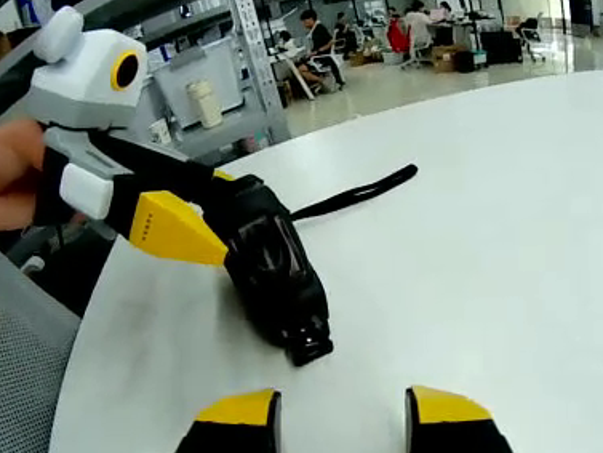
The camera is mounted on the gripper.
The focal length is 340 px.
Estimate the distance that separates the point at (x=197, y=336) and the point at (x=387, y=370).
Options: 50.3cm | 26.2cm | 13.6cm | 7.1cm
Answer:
13.6cm
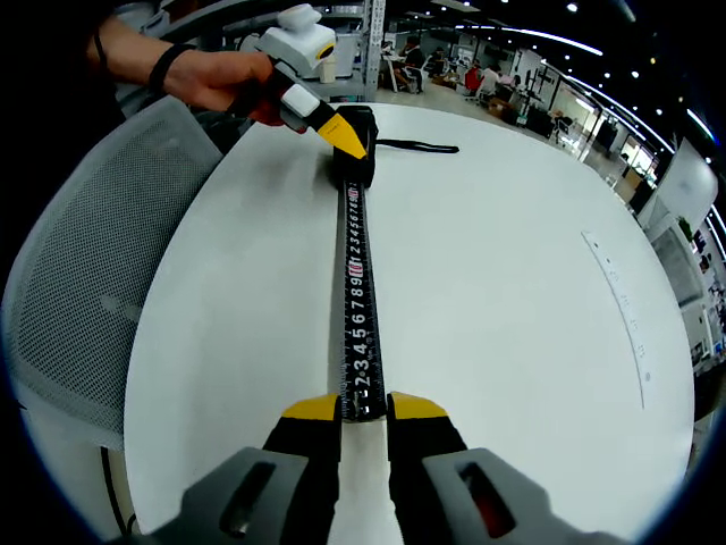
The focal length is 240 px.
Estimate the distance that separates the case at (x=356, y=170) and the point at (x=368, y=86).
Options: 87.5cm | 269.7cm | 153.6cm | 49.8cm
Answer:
87.5cm
